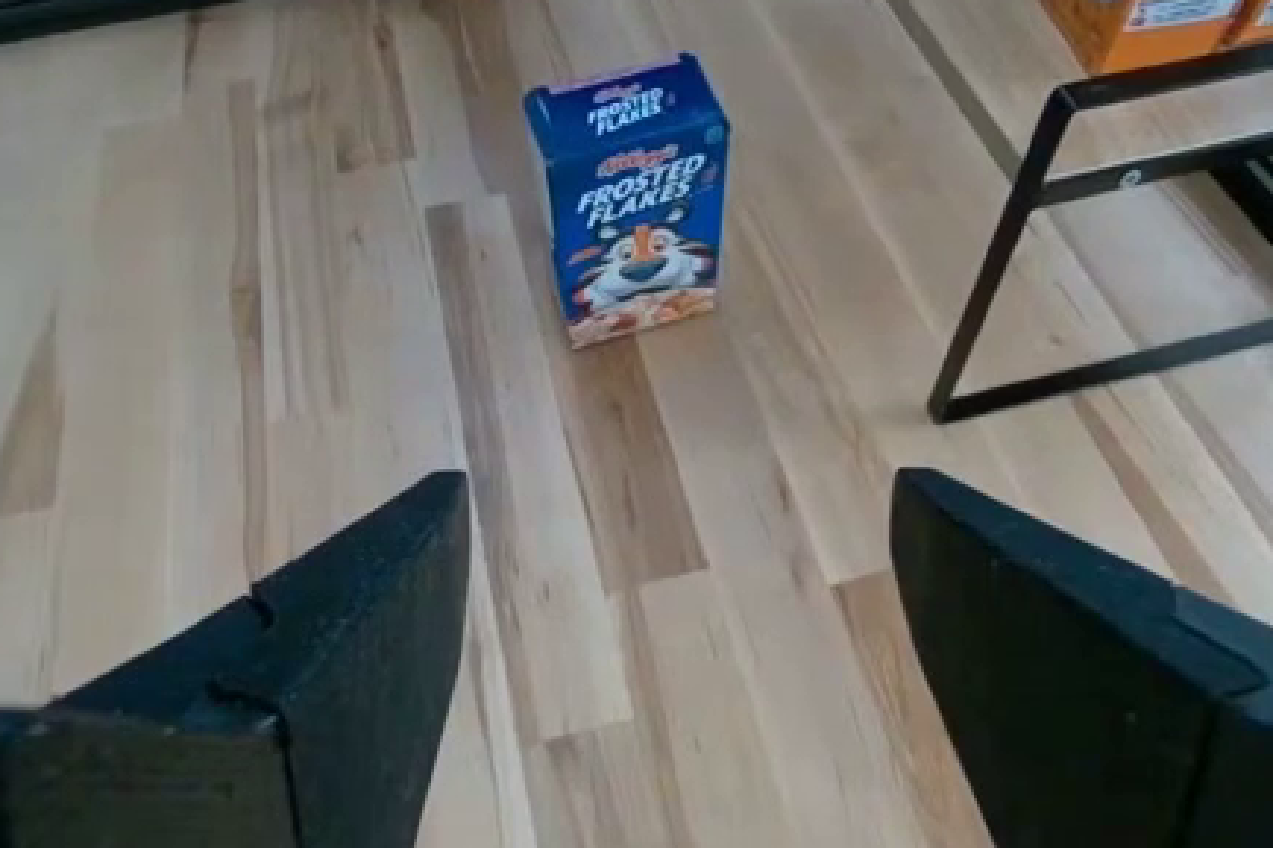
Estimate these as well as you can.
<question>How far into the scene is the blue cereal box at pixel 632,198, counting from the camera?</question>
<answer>Around 38.3 cm.</answer>
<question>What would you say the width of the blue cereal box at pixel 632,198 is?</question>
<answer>Around 7.5 cm.</answer>
